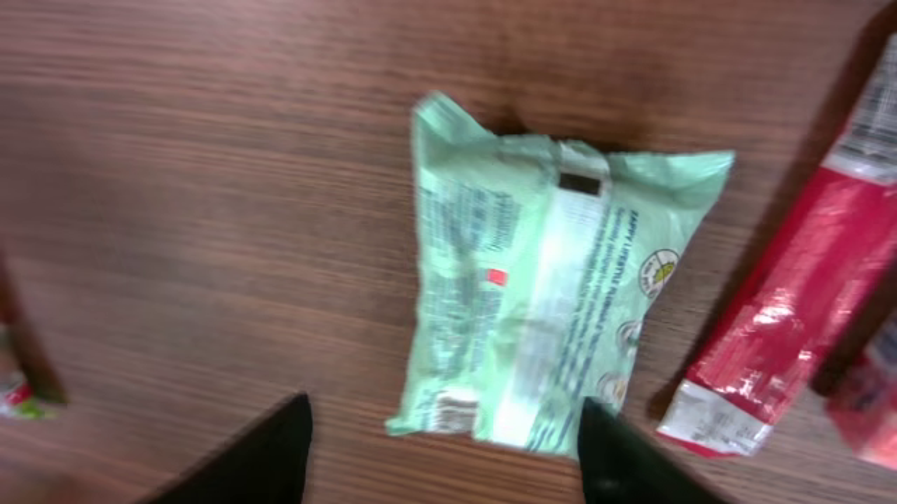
For someone standing across from the camera and looking straight back at it, is the pale mint-green plastic packet @ <558, 223> to the left or right of the red wrapper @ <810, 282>?
Right
For an observer opposite the camera and looking at it, does the red wrapper appear to the left of the pale mint-green plastic packet @ <558, 223>?
Yes
